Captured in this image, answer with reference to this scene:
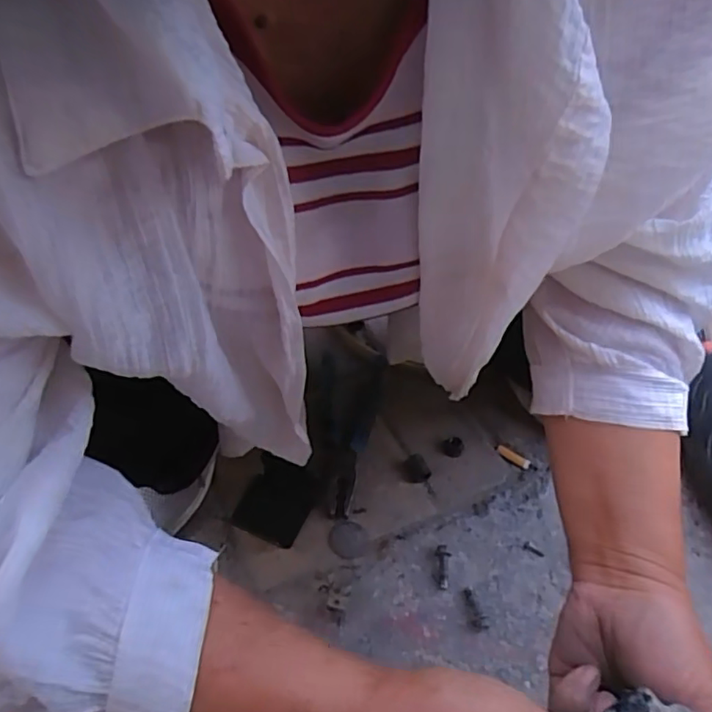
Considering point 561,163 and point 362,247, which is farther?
point 362,247

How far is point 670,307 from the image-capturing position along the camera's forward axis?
33.0 centimetres

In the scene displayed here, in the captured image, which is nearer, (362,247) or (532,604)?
(362,247)

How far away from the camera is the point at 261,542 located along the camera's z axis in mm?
551

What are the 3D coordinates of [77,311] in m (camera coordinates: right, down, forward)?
(-0.100, -0.016, 0.206)

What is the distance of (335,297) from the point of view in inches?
11.58

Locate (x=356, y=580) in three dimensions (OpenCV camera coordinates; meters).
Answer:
(0.000, 0.207, 0.527)

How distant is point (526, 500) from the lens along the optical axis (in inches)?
23.13

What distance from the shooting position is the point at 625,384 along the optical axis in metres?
0.33

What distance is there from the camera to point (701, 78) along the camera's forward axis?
0.21 metres

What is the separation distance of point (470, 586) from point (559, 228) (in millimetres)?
400

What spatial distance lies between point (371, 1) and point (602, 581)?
0.31m

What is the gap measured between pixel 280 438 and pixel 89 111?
0.828ft

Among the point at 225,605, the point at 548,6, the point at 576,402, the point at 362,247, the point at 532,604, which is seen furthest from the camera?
the point at 532,604

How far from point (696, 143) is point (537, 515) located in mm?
434

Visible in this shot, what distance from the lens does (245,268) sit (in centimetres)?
25.5

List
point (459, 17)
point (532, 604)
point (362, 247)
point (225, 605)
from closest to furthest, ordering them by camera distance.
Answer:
point (459, 17)
point (225, 605)
point (362, 247)
point (532, 604)

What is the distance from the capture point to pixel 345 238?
28.1cm

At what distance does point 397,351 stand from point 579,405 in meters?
0.24

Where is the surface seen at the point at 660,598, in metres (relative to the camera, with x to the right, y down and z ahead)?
(0.158, 0.126, 0.297)

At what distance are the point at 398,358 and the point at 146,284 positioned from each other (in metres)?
0.36

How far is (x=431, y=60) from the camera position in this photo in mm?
214

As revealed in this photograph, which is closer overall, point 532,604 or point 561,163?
point 561,163
